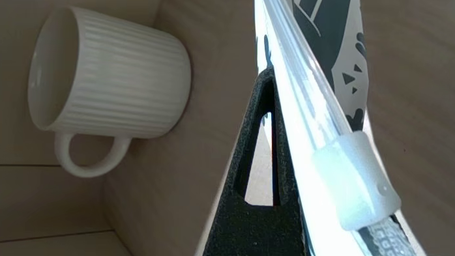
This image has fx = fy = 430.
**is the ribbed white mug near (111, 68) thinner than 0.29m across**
Yes

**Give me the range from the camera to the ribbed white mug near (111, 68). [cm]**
28.9

